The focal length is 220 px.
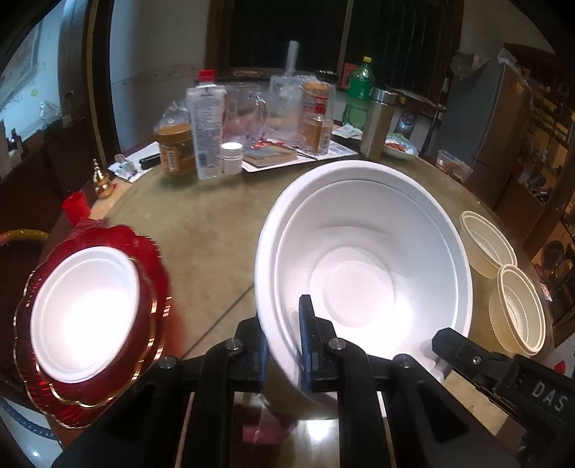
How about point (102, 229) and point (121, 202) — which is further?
point (121, 202)

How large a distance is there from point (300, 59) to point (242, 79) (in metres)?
0.426

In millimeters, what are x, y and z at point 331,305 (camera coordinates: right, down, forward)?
(31, 42, 144)

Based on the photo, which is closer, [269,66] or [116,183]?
[116,183]

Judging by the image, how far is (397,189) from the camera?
0.138m

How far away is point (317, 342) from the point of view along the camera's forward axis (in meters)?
0.079

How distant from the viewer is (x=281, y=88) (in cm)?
40.5

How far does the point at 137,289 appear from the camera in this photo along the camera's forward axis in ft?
0.448

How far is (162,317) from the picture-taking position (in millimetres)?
136

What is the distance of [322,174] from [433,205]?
0.085 meters

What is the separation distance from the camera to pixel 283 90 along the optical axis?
40.3 centimetres

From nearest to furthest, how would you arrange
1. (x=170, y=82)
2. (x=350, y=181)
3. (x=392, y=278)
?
1. (x=350, y=181)
2. (x=392, y=278)
3. (x=170, y=82)

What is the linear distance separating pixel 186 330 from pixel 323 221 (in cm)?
17.2

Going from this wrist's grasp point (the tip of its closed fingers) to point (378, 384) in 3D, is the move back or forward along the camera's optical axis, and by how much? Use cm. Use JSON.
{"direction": "back", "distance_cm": 6.9}

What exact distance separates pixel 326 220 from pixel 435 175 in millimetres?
687

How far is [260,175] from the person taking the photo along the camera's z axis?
422 millimetres

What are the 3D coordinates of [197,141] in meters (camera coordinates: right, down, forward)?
(-0.136, -0.158, 0.299)

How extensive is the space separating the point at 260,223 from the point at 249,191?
8.4 cm

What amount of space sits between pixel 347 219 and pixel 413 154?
0.640m

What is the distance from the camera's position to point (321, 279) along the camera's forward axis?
0.480 feet

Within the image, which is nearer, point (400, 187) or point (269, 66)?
point (400, 187)

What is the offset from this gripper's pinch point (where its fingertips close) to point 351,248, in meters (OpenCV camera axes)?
(0.049, -0.032, 0.026)

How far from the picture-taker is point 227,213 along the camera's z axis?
33.0cm

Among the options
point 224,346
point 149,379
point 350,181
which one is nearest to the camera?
point 149,379

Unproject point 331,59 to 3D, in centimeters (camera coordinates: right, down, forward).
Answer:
(32.6, -129.0, 113.6)

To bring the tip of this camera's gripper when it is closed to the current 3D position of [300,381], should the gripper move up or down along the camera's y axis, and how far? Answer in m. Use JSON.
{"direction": "down", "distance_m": 0.020}

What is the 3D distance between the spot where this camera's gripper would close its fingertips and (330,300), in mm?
34
